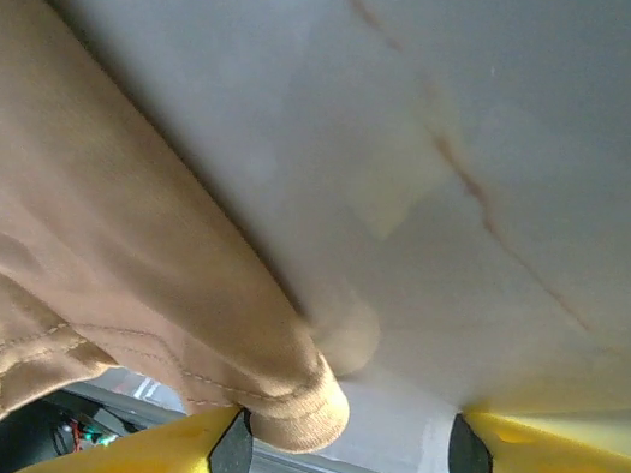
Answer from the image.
> I'm teleoperating. How do I nudge the gripper in its own frame to get to the tan-orange soft cloth t-shirt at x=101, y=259? Measure in meters. Tell me briefly.
About 0.043 m left, 0.036 m up and 0.002 m forward.
